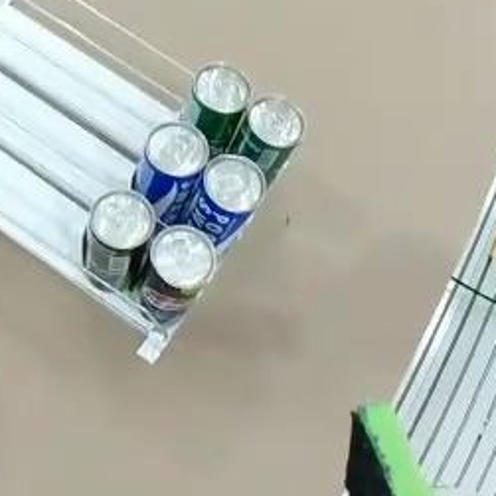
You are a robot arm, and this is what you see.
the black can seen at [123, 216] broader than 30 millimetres yep
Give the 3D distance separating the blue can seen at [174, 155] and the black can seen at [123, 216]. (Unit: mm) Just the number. 64
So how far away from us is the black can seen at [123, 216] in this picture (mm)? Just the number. 559
